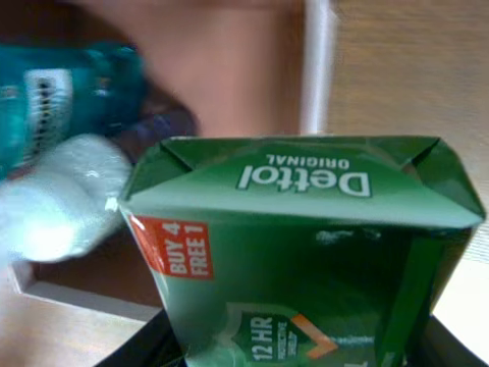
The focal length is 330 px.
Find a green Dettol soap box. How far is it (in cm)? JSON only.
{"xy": [303, 232], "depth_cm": 4.8}
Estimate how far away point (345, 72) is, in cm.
22.4
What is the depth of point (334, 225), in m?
0.047
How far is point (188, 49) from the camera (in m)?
0.241
